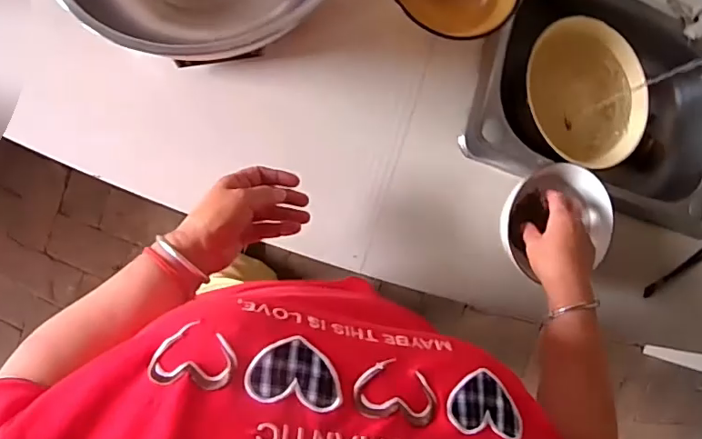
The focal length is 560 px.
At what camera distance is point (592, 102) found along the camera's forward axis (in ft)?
2.67

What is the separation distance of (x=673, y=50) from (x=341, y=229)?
0.60 m

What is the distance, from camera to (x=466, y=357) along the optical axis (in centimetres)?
32.5

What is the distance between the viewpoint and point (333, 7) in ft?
2.23

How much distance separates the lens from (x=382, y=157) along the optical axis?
69.7 cm

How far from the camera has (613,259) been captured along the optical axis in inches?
31.49

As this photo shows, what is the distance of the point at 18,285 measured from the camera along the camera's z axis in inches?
51.48

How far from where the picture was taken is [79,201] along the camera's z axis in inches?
51.62

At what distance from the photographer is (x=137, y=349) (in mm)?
277

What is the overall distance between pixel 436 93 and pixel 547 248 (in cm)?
24.8

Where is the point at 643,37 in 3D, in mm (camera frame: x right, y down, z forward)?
(464, -262, 757)

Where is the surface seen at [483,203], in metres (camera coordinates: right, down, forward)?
(0.170, -0.017, 0.708)

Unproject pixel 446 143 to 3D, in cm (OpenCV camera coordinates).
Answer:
(12.2, -9.6, 70.8)

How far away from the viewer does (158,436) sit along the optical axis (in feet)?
0.76
